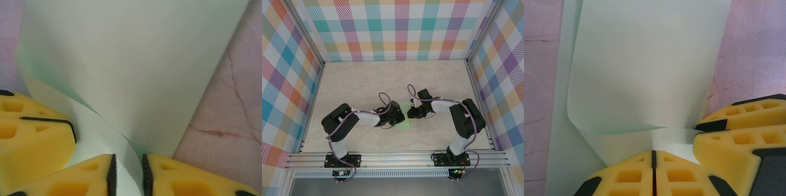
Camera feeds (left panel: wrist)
- 3 centimeters forward along the gripper axis — would that still leave it short of the paper at <135, 20>? True or false?
= False
- In the wrist camera image, what side-to-side and up-down translation aligns the tool tip with the paper at <135, 20>? Answer in cm. Round it. Number only. Positive means left and down.
= 0, -5
